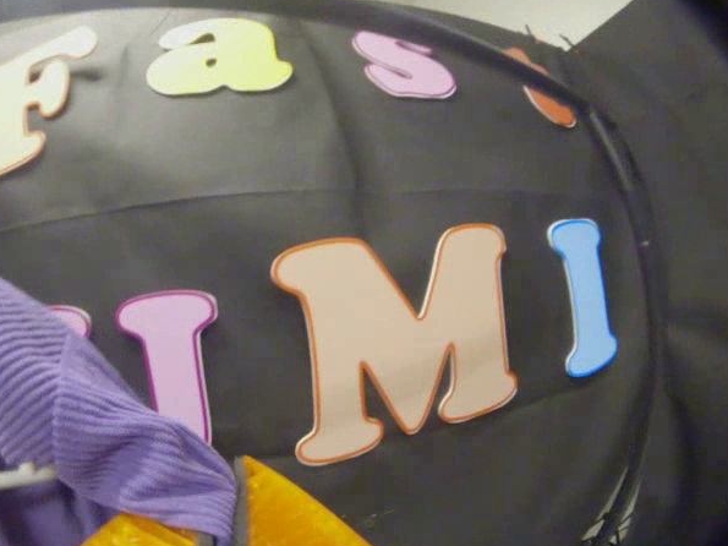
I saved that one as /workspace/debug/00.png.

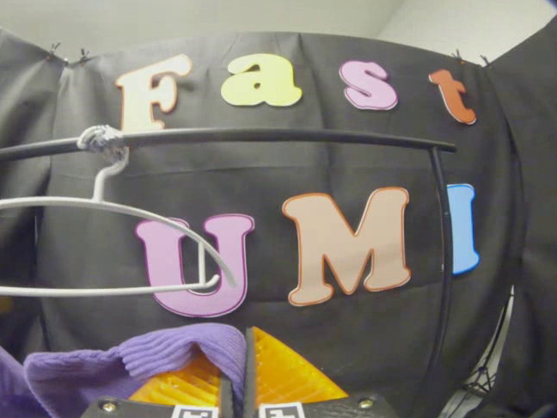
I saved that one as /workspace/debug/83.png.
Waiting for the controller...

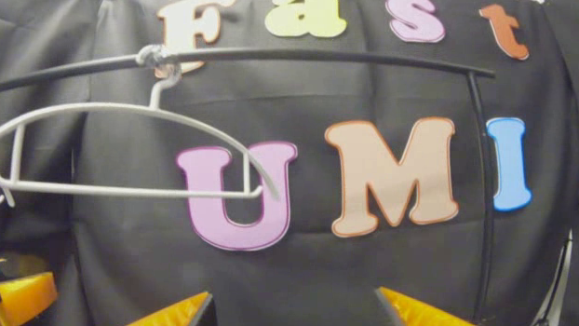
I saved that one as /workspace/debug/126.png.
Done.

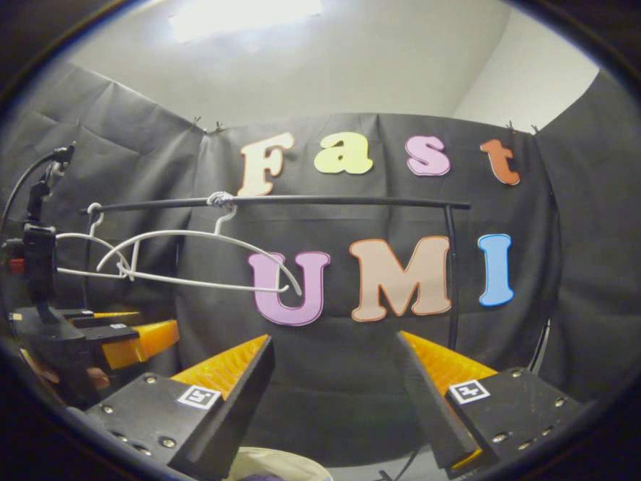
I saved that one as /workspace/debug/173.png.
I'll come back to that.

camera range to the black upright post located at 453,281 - 40cm
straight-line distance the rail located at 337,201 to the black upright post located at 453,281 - 30cm
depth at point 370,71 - 143cm
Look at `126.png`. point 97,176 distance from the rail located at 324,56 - 67cm
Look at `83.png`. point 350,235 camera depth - 66cm
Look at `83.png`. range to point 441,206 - 38cm
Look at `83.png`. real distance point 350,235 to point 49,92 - 109cm
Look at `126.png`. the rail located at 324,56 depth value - 36cm
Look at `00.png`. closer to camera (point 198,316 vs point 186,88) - Point 198,316
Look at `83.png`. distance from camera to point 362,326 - 64cm
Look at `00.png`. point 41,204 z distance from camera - 38cm
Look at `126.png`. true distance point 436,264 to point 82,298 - 95cm
